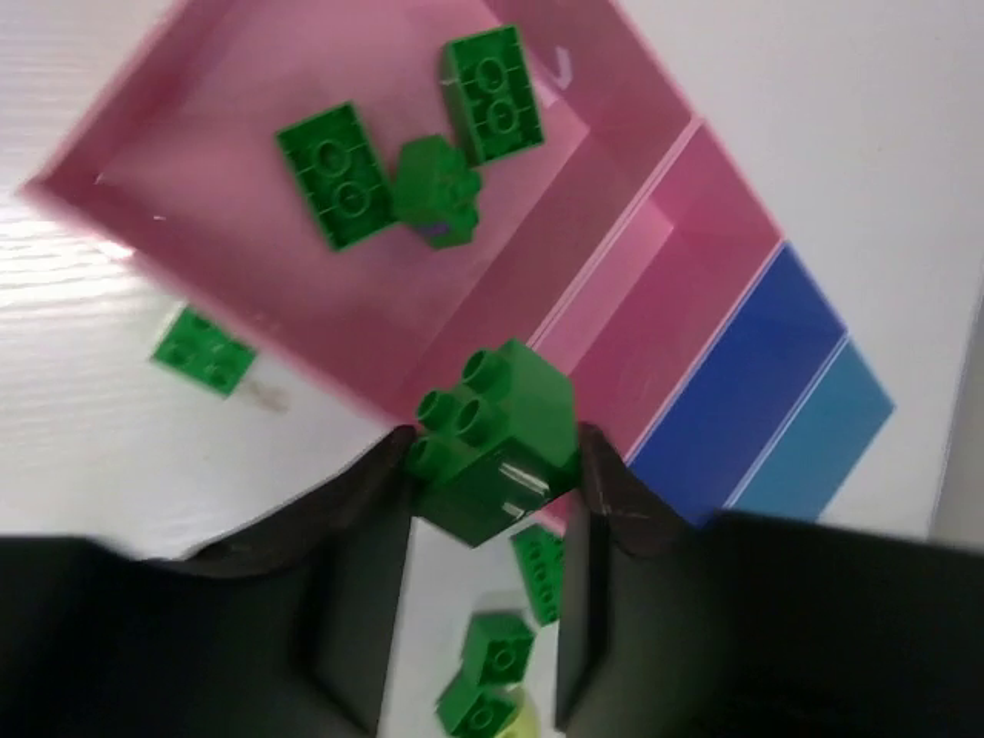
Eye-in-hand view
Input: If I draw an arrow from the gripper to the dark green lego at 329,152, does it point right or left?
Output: left
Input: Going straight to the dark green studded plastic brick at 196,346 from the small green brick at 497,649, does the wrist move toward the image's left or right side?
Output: left
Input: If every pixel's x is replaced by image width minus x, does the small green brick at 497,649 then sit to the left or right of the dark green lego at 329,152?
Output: left
